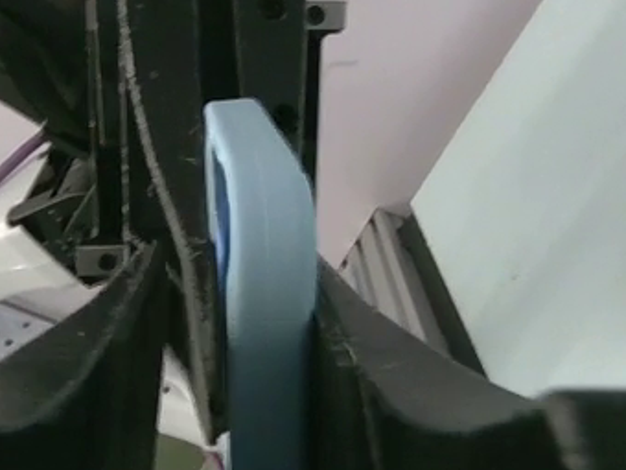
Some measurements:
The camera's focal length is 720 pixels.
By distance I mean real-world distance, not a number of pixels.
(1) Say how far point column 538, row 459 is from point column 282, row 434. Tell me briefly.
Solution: Best guess: 6.6cm.
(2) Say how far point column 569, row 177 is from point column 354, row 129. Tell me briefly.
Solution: Best guess: 27.3cm.
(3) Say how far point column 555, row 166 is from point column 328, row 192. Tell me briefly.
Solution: Best guess: 29.1cm.
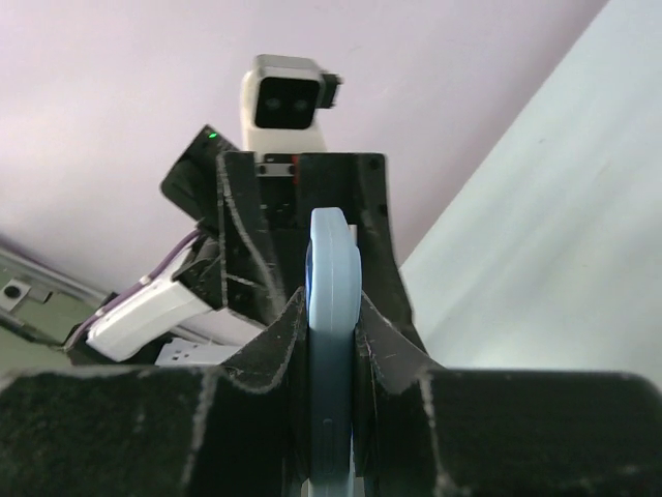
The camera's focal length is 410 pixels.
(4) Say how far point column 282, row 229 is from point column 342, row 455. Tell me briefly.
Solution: Best guess: 18.7cm.
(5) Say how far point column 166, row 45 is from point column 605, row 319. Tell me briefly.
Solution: Best guess: 68.0cm.
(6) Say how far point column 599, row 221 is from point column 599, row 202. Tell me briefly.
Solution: Best guess: 2.5cm.
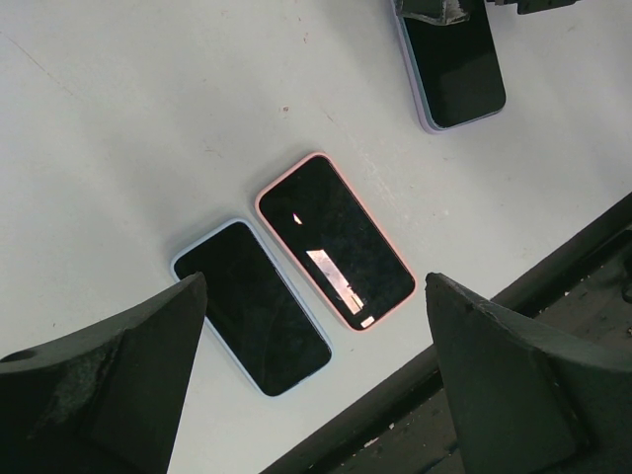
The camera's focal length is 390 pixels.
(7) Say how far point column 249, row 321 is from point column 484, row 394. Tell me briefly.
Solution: Best guess: 24.7cm.
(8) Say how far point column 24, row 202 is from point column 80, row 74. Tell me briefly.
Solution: Best guess: 10.8cm.
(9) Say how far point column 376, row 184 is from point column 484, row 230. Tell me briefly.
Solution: Best guess: 11.1cm.
